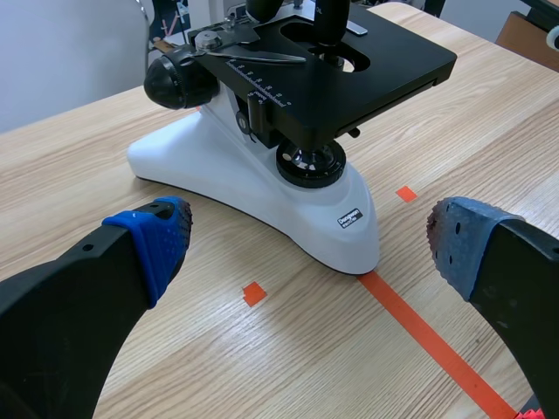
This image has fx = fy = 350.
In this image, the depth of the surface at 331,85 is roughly 221 mm.
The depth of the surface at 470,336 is 304 mm.
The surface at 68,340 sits 72 mm from the camera.
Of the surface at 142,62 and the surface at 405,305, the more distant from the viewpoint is the surface at 142,62.
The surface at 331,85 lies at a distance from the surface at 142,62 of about 1464 mm.
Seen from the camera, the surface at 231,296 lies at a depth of 322 mm.
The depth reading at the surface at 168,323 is 305 mm.
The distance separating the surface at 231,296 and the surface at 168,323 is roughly 60 mm.
